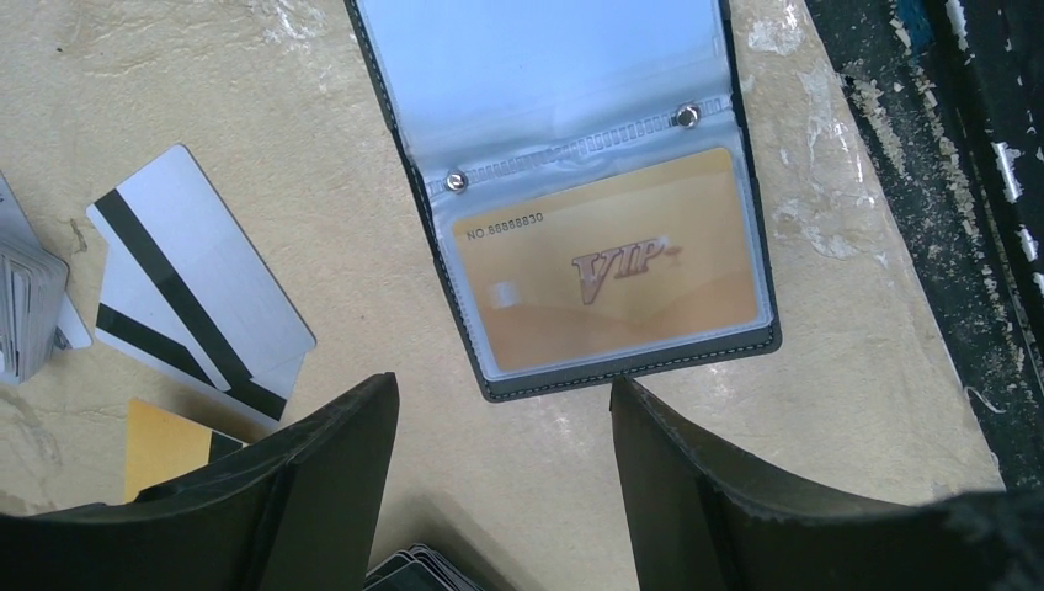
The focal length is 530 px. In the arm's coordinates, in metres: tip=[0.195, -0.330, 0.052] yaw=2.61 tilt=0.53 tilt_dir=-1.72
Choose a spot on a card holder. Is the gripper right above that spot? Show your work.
Card holder: pixel (563, 104)
Where the gripper would land: (525, 340)
Error right in the image: about 0.010 m
Error up in the image: about 0.074 m
Image right, in the arm's axes = (cos(yaw), sin(yaw)) = (cos(2.61), sin(2.61)) = (-0.862, 0.507)
Image up, in the arm's axes = (-sin(yaw), cos(yaw)) = (-0.507, -0.862)
Move = error right * image right + error up * image up = 0.010 * (-0.862, 0.507) + 0.074 * (-0.507, -0.862) = (-0.046, -0.059) m
New position = tip + move = (0.195, -0.330) + (-0.046, -0.059) = (0.149, -0.389) m
Distance to move = sqrt((-0.046)^2 + (-0.059)^2) = 0.075 m
Lined up (within 0.02 m)? 0.075 >= 0.02, so no
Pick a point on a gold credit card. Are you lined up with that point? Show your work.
Gold credit card: pixel (607, 265)
Where the gripper would land: (525, 340)
Error right in the image: about 0.025 m
Error up in the image: about 0.028 m
Image right, in the arm's axes = (cos(yaw), sin(yaw)) = (cos(2.61), sin(2.61)) = (-0.862, 0.507)
Image up, in the arm's axes = (-sin(yaw), cos(yaw)) = (-0.507, -0.862)
Move = error right * image right + error up * image up = 0.025 * (-0.862, 0.507) + 0.028 * (-0.507, -0.862) = (-0.036, -0.011) m
New position = tip + move = (0.195, -0.330) + (-0.036, -0.011) = (0.159, -0.341) m
Distance to move = sqrt((-0.036)^2 + (-0.011)^2) = 0.038 m
Lined up (within 0.02 m)? 0.038 >= 0.02, so no
